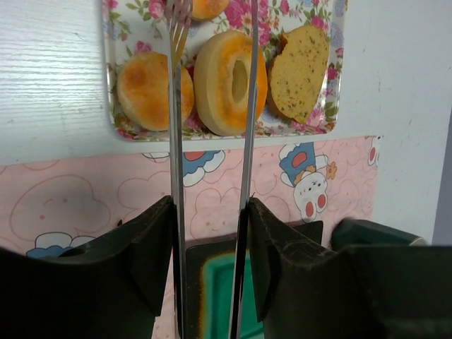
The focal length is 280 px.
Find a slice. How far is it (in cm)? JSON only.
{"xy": [297, 70], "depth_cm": 31.3}
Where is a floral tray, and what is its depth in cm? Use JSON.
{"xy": [134, 22], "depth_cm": 24.1}
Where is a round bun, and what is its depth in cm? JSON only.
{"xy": [142, 85], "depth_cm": 22.2}
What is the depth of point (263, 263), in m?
0.092
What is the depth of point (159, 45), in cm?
25.6
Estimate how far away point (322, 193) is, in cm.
41.1
